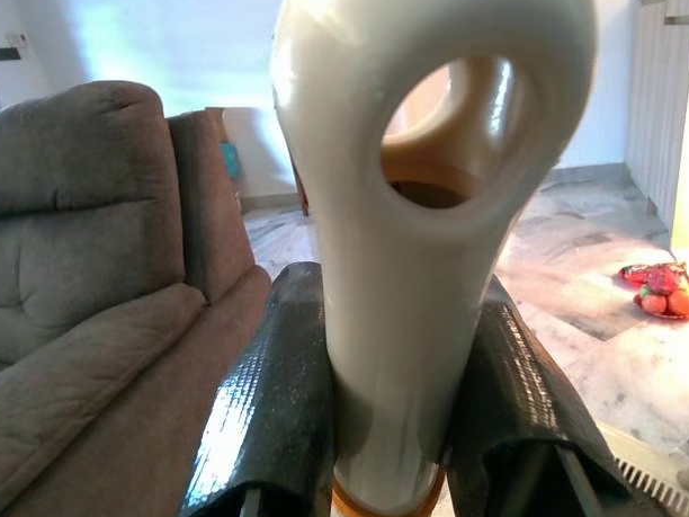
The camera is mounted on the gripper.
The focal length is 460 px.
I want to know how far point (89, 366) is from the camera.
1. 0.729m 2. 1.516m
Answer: 1. 0.729m
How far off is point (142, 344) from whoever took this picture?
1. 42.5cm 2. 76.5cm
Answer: 2. 76.5cm
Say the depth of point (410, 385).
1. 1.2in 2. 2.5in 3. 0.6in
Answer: 2. 2.5in
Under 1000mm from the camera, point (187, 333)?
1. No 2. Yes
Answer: 2. Yes
